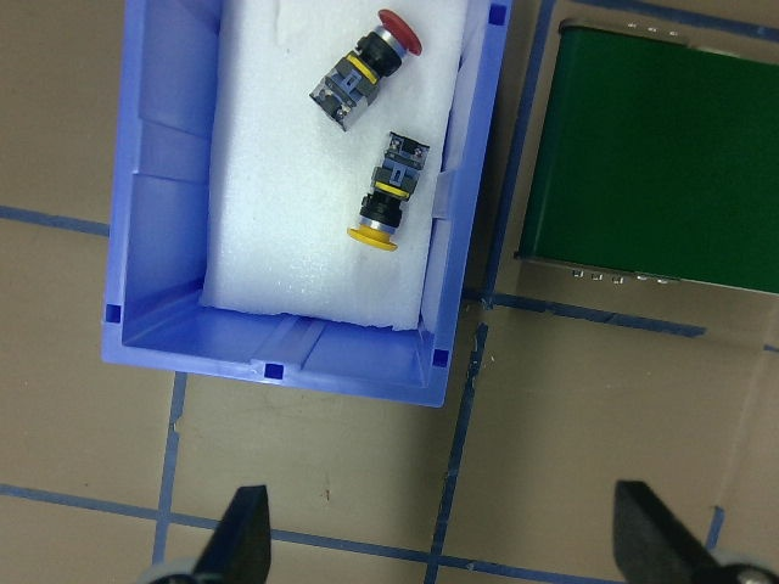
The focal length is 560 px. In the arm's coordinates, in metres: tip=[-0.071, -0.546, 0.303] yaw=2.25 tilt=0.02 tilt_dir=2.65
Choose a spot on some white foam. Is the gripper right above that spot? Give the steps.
White foam: pixel (290, 175)
Where the gripper would land: (405, 330)
Offset right in the picture ~ -0.083 m
Offset up in the picture ~ 0.120 m
Picture right, in the arm's axes = (cos(yaw), sin(yaw)) = (cos(2.25), sin(2.25)) = (-0.628, 0.778)
Picture up, in the arm's axes = (-sin(yaw), cos(yaw)) = (-0.778, -0.628)
Move = offset right * picture right + offset up * picture up = -0.083 * (-0.628, 0.778) + 0.120 * (-0.778, -0.628) = (-0.041, -0.140) m
New position = tip + move = (-0.071, -0.546) + (-0.041, -0.140) = (-0.112, -0.686) m
Length of the move = sqrt((-0.041)**2 + (-0.140)**2) = 0.146 m
Lined up (within 0.02 m)? 0.146 >= 0.02, so no
